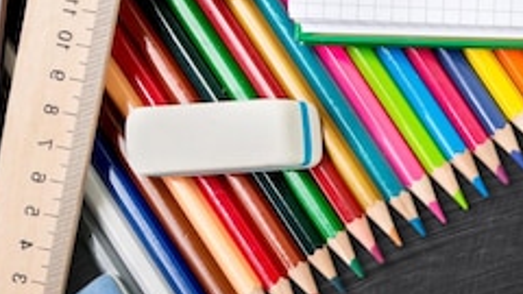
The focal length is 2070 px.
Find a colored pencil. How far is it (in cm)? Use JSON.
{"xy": [327, 92], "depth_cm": 60.0}
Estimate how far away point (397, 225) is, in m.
0.605
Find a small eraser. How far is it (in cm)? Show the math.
Location: (223, 138)
Endpoints: (125, 140), (321, 133)
Apparent size = sqrt((321 - 125)^2 + (140 - 133)^2) = 196 px
Actual size: about 5.6 cm
Depth = focal length * actual size / apparent size = 2070 * 5.6 / 196 = 59.1 cm
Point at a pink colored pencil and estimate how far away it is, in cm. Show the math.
Location: (380, 125)
Endpoints: (323, 44), (443, 221)
Apparent size = sqrt((443 - 323)^2 + (221 - 44)^2) = 214 px
Actual size: about 6.2 cm
Depth = focal length * actual size / apparent size = 2070 * 6.2 / 214 = 60.0 cm
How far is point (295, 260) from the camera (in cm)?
59.8
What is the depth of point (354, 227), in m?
0.598
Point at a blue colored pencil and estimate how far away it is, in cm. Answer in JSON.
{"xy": [160, 247], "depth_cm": 59.6}
